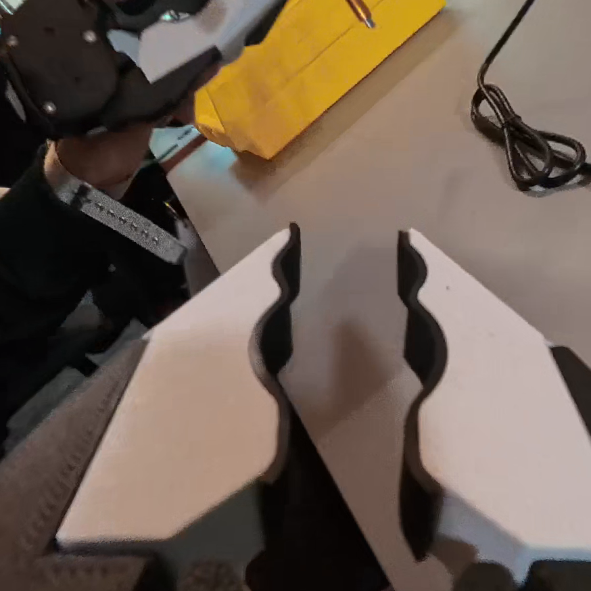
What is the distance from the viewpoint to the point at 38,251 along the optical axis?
0.392 meters

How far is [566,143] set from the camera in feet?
0.884

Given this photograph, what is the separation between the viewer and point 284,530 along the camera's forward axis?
22.5 centimetres

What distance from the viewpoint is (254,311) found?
0.102m

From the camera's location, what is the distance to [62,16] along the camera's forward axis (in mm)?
295

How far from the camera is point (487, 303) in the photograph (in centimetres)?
10.0

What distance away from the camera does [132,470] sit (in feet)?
0.245

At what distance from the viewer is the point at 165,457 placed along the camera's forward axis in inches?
2.99

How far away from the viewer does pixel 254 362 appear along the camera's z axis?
9.1cm
